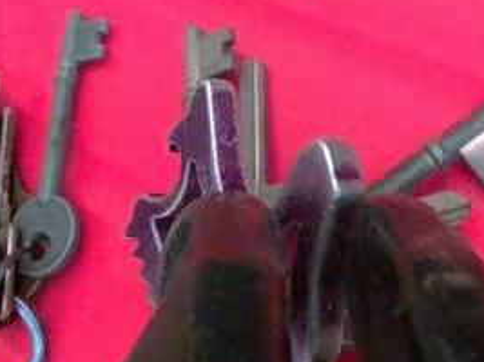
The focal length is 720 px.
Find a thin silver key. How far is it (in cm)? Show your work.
Location: (46, 219)
Edges: (39, 277), (79, 14)
Size in the image = √((79 - 39)² + (277 - 14)²) = 266 px
Physical size ≈ 6.4 cm
Distance = focal length × physical size / size in the image = 720 × 6.4 / 266 = 17.3 cm
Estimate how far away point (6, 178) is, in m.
0.170
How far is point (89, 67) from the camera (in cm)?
17.2
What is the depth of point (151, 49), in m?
0.165
